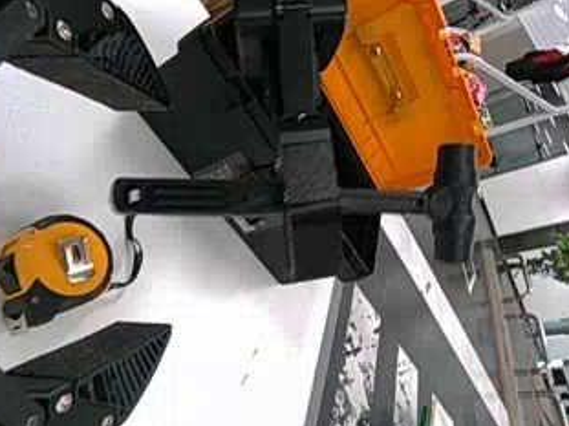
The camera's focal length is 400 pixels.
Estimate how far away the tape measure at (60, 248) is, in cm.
30.2
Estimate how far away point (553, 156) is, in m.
8.853
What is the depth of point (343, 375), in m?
2.154
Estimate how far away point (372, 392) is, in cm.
239.9
